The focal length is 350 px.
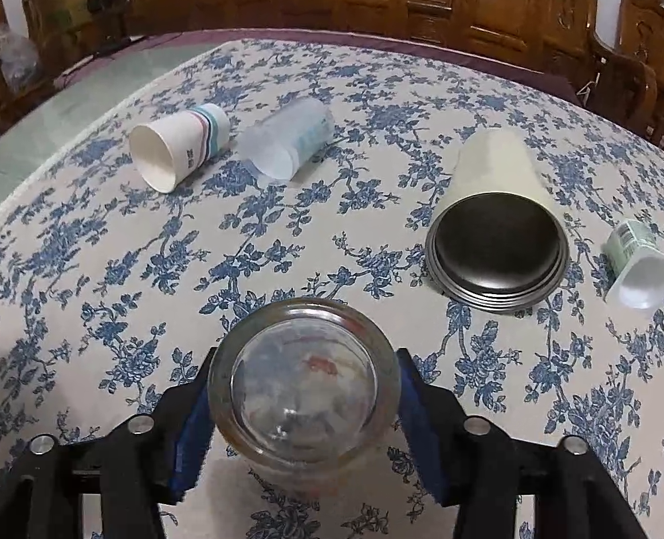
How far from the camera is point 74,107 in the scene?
0.501 meters

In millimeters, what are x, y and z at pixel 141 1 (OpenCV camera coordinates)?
(-967, -1420, 1244)

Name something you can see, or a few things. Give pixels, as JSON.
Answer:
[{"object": "clear glass cup", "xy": [303, 387]}]

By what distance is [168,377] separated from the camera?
0.191 meters

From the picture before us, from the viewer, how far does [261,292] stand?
0.767 ft

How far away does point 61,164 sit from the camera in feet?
1.163

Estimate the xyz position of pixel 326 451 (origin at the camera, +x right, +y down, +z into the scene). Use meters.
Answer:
(-0.001, 0.045, 0.079)

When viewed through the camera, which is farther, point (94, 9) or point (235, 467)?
point (94, 9)

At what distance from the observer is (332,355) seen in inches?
3.61

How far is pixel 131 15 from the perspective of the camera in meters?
1.305

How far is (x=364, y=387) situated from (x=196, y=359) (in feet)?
0.487

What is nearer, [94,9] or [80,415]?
[80,415]

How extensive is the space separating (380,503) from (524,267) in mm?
174

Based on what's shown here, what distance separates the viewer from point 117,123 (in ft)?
1.358

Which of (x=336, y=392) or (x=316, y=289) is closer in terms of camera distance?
(x=336, y=392)

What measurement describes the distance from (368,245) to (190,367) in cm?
15.1

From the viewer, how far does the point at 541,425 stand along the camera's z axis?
173mm

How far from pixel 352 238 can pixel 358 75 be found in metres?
0.354
